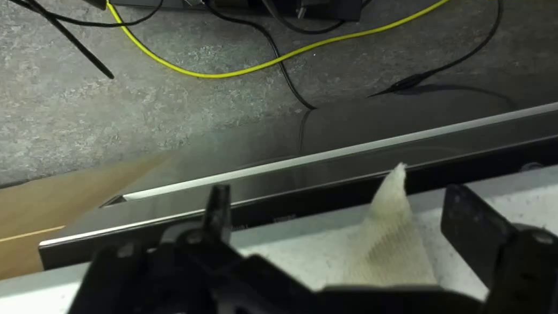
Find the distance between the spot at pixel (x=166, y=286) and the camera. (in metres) 0.113 m
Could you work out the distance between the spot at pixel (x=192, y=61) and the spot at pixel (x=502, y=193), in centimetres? 98.5 cm
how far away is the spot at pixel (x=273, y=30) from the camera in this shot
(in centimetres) 106.5 cm
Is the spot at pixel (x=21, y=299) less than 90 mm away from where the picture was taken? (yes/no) No
